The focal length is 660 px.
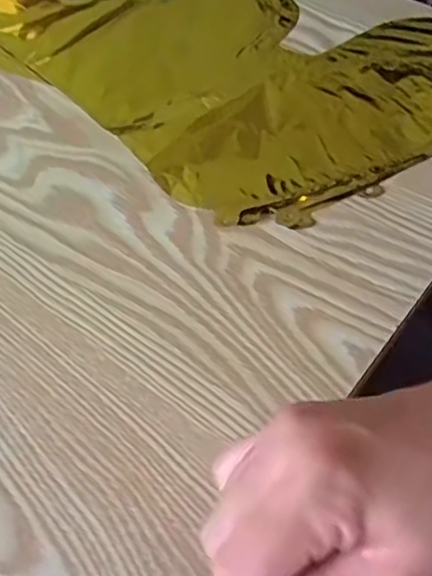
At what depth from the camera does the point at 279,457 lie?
223mm

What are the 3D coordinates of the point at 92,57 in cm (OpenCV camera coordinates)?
(-9.9, -18.4, 51.8)

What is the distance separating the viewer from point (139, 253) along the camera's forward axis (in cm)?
40.3

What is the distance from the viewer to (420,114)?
453mm

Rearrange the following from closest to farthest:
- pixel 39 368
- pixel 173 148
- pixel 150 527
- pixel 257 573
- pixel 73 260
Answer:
pixel 257 573 → pixel 150 527 → pixel 39 368 → pixel 73 260 → pixel 173 148

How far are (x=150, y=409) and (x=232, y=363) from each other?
0.160 feet

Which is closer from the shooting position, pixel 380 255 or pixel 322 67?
pixel 380 255

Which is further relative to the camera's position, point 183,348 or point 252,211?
point 252,211

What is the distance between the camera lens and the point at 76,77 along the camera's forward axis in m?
0.51

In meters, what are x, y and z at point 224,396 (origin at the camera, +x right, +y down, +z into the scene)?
(0.004, 0.055, 0.346)

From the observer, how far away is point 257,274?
38.8 cm

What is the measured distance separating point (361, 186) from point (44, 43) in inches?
11.50

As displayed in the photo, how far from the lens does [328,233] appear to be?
40.4cm

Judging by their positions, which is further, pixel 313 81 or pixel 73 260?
pixel 313 81

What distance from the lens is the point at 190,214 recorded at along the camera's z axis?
1.368 feet

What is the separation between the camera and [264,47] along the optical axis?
52.0 centimetres

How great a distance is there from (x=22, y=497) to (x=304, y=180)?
9.64 inches

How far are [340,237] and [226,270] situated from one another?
0.07 m

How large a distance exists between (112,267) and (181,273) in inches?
1.65

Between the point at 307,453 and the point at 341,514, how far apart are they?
20 millimetres

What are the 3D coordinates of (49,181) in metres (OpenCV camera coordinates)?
(-0.112, -0.072, 0.445)

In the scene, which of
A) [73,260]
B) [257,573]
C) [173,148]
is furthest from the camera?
[173,148]

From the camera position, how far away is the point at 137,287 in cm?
38.8
